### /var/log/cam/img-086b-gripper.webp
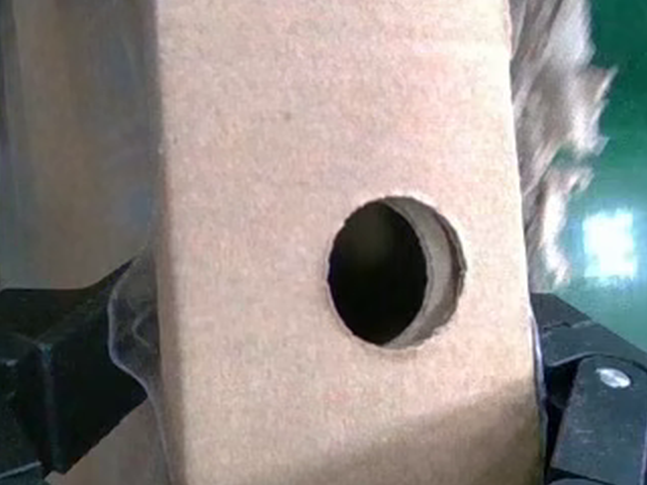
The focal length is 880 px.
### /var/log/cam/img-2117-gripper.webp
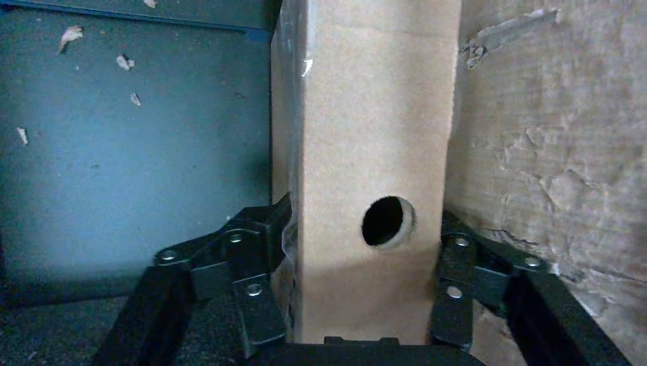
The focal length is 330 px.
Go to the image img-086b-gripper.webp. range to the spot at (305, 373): 10.9 cm.
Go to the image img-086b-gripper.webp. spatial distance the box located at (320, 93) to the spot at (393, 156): 1.3 cm.
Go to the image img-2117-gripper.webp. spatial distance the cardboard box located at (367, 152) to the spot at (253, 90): 16.6 cm.
